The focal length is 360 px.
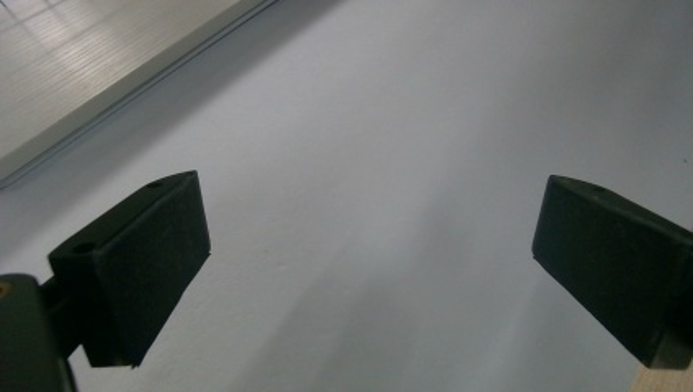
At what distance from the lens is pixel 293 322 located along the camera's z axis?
0.14m

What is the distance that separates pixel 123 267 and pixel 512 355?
0.403ft

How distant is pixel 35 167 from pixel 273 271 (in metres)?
0.15

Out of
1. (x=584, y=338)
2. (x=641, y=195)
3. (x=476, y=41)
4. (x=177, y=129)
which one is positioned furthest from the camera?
(x=476, y=41)

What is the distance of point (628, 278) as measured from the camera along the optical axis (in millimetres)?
66

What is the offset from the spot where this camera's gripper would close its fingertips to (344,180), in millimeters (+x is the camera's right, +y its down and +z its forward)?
(-11, -15, 55)

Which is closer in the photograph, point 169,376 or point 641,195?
point 169,376

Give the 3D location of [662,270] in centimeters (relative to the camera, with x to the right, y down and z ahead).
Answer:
(5.4, 1.3, 6.0)

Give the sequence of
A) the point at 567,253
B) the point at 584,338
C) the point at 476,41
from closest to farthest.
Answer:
the point at 567,253 < the point at 584,338 < the point at 476,41

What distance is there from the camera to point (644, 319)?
63 millimetres

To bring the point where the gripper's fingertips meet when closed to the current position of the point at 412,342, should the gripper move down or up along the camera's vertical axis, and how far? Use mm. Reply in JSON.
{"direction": "down", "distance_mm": 45}

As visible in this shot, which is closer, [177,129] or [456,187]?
[456,187]

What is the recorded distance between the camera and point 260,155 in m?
0.18

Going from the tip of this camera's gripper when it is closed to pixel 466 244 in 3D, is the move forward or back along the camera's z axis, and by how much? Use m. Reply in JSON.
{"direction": "forward", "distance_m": 0.034}

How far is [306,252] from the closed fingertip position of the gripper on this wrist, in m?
0.05

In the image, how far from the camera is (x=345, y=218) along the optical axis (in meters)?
0.16

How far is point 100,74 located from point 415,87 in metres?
0.18

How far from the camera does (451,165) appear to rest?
0.554 ft

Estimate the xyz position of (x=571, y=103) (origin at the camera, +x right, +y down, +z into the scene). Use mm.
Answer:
(118, -49, 185)

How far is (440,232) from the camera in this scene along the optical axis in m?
0.15

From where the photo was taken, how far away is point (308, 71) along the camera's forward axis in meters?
0.21

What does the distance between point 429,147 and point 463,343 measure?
9.1 centimetres

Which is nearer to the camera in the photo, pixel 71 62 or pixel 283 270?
pixel 283 270

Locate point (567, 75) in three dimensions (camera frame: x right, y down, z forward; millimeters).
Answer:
(123, -67, 196)

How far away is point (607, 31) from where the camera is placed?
21.4 cm

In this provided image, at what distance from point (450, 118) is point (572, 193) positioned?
0.374 feet

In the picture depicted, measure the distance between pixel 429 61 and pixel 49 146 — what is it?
8.44 inches
